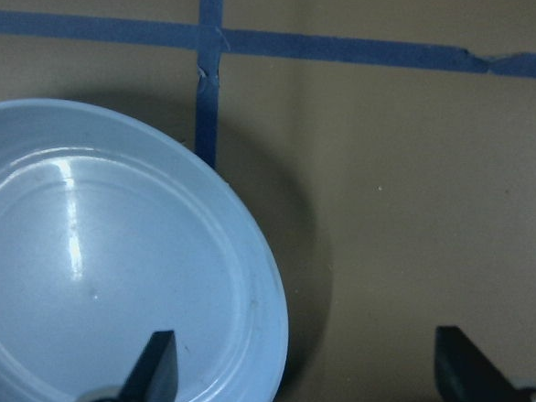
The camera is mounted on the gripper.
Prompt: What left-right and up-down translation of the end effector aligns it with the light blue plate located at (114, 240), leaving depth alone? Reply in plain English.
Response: 8.8 cm left and 2.5 cm up to line up with the light blue plate.

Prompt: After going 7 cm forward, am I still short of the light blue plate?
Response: nope

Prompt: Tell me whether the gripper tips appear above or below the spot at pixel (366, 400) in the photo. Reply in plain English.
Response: The gripper tips appear above the spot at pixel (366, 400) in the photo.

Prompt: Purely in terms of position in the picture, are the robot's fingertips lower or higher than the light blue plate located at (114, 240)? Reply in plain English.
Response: The robot's fingertips are lower in the picture.

